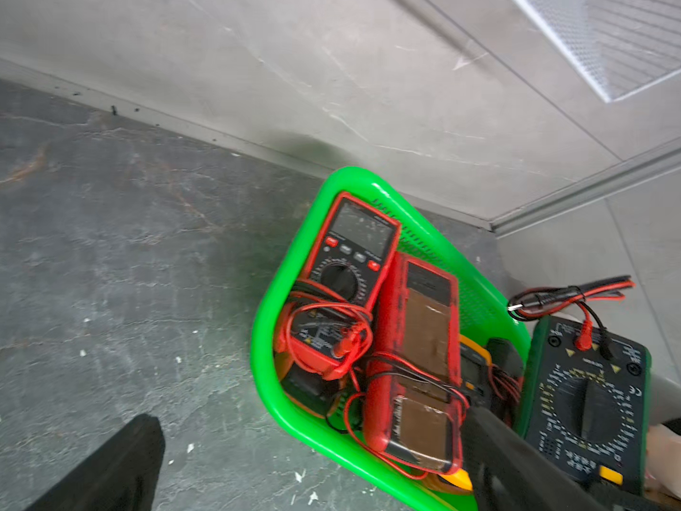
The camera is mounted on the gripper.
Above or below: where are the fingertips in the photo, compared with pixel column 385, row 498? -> The fingertips appear above pixel column 385, row 498 in the photo.
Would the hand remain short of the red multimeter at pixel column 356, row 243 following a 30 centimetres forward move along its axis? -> No
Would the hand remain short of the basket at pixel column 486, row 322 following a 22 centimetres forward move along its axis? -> Yes
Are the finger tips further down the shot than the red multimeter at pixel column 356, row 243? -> Yes.
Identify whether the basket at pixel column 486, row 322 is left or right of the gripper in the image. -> My answer: right.
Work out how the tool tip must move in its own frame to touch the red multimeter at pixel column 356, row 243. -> You'd move 4.3 centimetres right, 4.8 centimetres down and 22.3 centimetres forward.
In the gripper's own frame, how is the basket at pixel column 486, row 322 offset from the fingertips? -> The hand-frame displacement from the fingertips to the basket at pixel column 486, row 322 is 24.9 centimetres right, 20.4 centimetres down and 30.4 centimetres forward.
